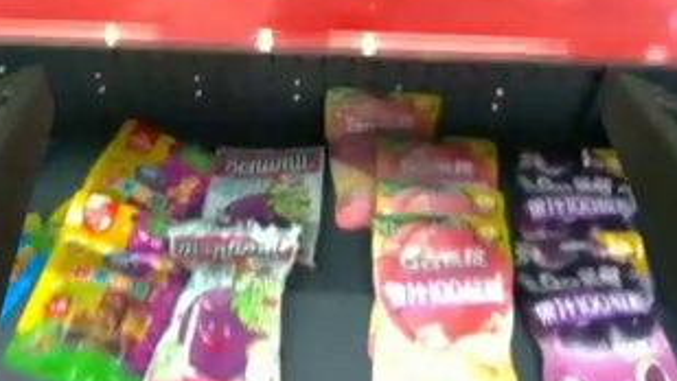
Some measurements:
Let me know whether pixel [599, 379] is farther from the camera than 40 cm.
Yep.
How far does the camera sit from pixel [520, 40]?
24.4 cm or so.
nearer the camera? pixel [117, 342] or pixel [404, 49]
Pixel [404, 49].
distance camera pixel [467, 14]
Approximately 24.0 cm.
I want the depth gap: how far behind pixel [640, 49] is pixel [301, 320]?
Depth difference is 34.5 cm.
Quick check: how far is pixel [404, 49] from pixel [117, 342]?
39.4 cm or so.
From pixel [301, 320], how far is pixel [467, 14]?
39.4 cm or so.
What is the distance between pixel [520, 40] and pixel [640, 49], measured point to point?
approx 4.0 cm
